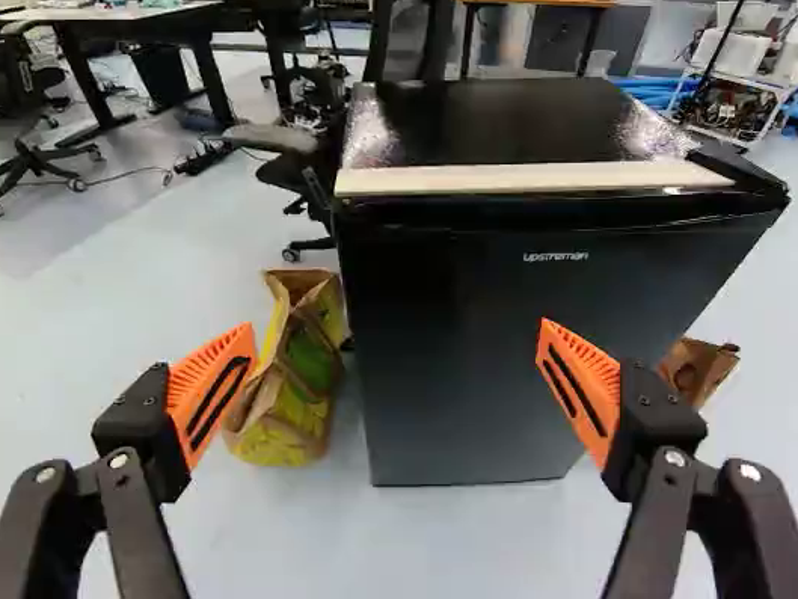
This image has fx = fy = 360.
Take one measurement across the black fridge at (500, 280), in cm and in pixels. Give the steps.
Physical size: about 44.5 cm
Edges: (344, 285), (730, 274)
Size in the image = sqrt((730 - 344)^2 + (285 - 274)^2) = 386 px
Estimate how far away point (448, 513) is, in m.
0.812
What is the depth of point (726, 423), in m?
0.948
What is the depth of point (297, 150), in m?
0.869
